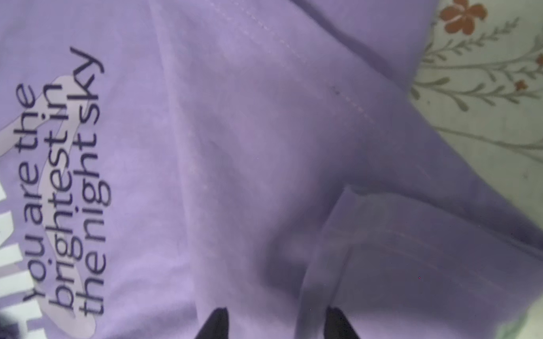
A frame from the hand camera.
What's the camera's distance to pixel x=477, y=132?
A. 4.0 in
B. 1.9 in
A

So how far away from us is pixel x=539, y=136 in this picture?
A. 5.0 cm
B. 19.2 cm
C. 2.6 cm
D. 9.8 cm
D

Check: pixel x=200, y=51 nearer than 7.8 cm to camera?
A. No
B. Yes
A

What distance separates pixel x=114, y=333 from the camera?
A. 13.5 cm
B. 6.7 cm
A

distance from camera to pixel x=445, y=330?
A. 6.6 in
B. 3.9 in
B

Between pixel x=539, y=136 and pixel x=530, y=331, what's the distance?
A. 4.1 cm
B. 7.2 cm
B

